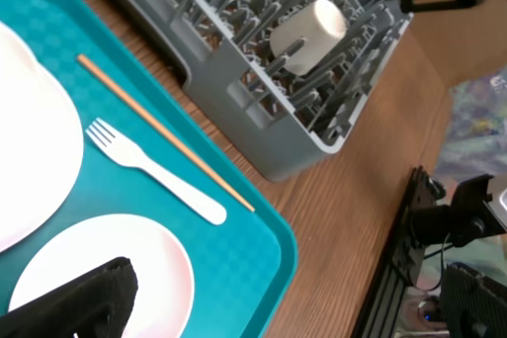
Should the operator aim the camera further right or left to push the white plate at pixel 112,235 out of the frame sooner?
Answer: right
To hide the bare wooden chopstick at pixel 83,59, which half of the photo should you cover, the left or right?
Answer: left
